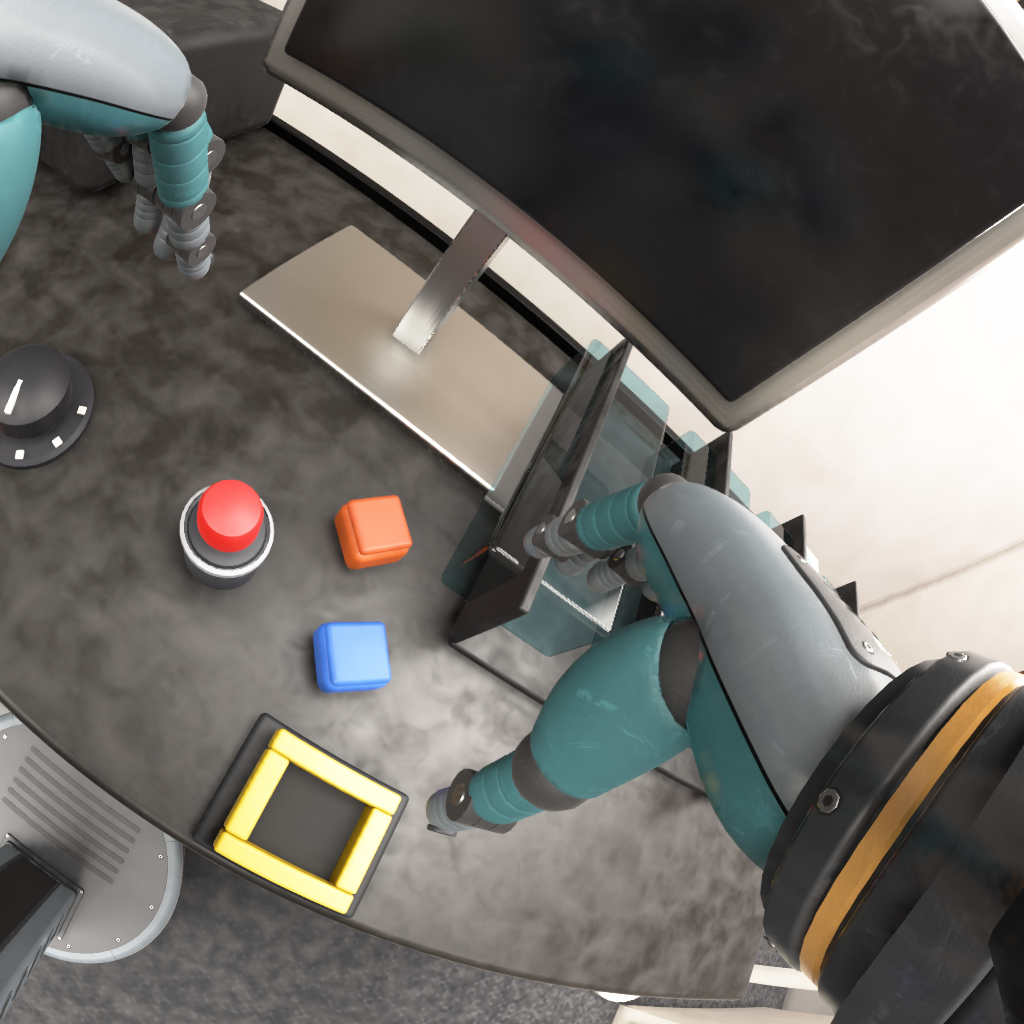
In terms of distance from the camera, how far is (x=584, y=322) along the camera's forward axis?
2.003 meters

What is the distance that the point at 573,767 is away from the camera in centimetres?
10.2

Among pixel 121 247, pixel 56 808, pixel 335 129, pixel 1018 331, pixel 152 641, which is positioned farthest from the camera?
pixel 335 129

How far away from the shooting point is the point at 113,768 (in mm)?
271

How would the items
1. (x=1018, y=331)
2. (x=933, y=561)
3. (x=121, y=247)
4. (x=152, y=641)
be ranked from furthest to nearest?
1. (x=933, y=561)
2. (x=1018, y=331)
3. (x=121, y=247)
4. (x=152, y=641)

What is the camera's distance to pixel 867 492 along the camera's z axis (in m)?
2.014

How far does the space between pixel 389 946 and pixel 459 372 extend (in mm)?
1184

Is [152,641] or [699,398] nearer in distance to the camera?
[152,641]

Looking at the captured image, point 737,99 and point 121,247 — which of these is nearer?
point 737,99

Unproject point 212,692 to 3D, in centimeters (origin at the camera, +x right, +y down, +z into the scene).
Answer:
(-22.9, 13.8, 34.0)

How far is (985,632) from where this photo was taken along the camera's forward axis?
172.7 centimetres

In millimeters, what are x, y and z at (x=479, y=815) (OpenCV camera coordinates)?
(-9, 83, 127)

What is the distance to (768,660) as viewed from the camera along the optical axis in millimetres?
75

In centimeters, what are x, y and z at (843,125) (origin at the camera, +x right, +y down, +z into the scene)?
(23.6, -27.5, 24.8)

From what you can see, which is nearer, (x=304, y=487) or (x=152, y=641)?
(x=152, y=641)

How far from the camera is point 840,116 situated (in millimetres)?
244

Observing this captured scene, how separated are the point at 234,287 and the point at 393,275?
0.205 meters

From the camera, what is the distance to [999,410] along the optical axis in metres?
1.452

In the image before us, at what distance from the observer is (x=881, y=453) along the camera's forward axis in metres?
1.855

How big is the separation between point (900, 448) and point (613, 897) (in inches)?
85.10

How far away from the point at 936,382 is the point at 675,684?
223.9 cm

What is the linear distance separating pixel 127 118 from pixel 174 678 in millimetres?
375

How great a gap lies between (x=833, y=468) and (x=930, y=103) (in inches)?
83.99
